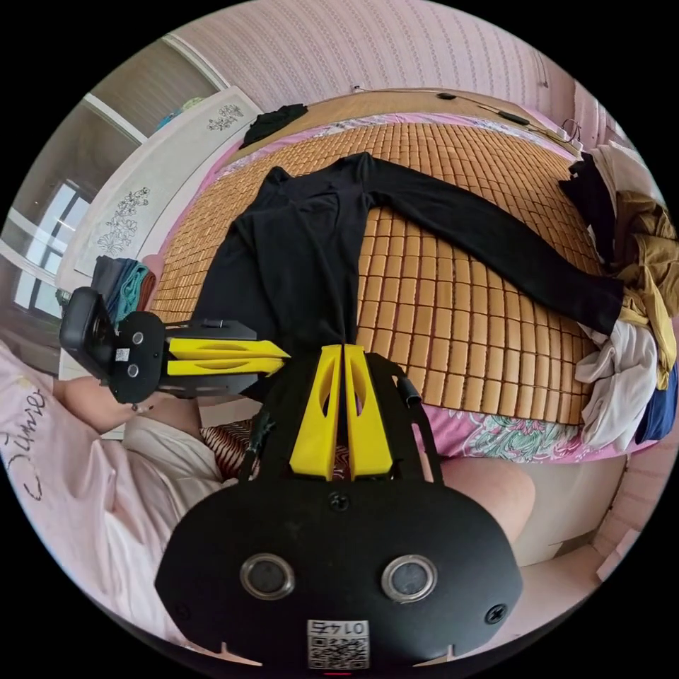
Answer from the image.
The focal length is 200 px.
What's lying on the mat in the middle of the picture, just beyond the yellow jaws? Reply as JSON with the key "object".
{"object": "black long-sleeved garment"}
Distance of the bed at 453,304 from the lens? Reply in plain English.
Estimated at 22.8 centimeters.
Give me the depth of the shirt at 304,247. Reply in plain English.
Roughly 31.3 centimeters.
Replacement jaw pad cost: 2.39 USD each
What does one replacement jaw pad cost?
Each replacement jaw pad costs 2.39 USD.
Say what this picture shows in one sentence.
A fisheye view of two black and yellow grippers at the edge of a bed, where a black long-sleeved garment is laid out on a tiled mat.
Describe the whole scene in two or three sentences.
A person sits beside a bed covered with a brown tiled mat, with two black grippers with yellow jaws in front of them. A black long-sleeved garment is spread on the mat, with a pile of mixed clothes on the right and a few folded items on the left. The wall behind is pink and patterned, and there's a glossy panel reflecting a window on the left.
